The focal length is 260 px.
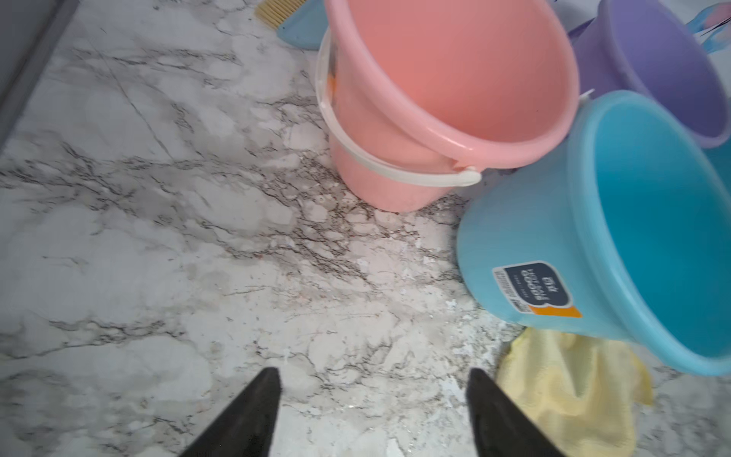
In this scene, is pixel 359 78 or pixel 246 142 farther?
pixel 246 142

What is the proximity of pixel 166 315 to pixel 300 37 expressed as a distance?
368 millimetres

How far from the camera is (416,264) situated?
331 mm

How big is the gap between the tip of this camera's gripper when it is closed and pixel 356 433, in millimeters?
221

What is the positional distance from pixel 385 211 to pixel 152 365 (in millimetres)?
279

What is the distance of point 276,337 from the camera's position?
265mm

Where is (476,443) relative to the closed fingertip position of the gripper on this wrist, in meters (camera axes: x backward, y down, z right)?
(0.006, 0.018, 0.038)

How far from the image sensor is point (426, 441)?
0.281 m

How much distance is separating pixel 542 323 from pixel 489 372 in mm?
114

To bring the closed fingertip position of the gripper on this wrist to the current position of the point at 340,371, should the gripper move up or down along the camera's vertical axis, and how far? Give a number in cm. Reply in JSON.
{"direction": "down", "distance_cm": 8.8}

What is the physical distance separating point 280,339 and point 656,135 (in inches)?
15.93

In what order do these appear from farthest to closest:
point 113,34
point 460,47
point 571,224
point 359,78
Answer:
point 113,34 → point 460,47 → point 571,224 → point 359,78

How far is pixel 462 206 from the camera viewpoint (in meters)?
0.375

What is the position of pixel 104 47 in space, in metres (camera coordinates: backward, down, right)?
(-0.290, -0.197, -0.299)

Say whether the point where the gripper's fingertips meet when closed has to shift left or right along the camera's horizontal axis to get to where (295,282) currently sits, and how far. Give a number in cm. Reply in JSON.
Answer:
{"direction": "left", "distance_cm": 8.1}

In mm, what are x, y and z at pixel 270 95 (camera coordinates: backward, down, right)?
(-333, -168, -129)

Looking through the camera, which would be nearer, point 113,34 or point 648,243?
point 648,243

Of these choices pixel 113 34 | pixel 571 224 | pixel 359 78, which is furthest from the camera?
pixel 113 34

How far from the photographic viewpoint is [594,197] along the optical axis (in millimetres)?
163

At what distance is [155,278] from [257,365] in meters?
0.127

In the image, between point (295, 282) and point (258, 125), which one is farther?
point (258, 125)

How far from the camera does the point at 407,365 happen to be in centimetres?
29.5

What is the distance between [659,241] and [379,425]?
1.131 ft

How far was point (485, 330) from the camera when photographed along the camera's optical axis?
0.335 meters

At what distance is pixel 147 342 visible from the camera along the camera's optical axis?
0.234 m

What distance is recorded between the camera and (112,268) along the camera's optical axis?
0.789 feet

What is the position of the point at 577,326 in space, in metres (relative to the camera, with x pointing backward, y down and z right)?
(-0.212, 0.073, 0.173)
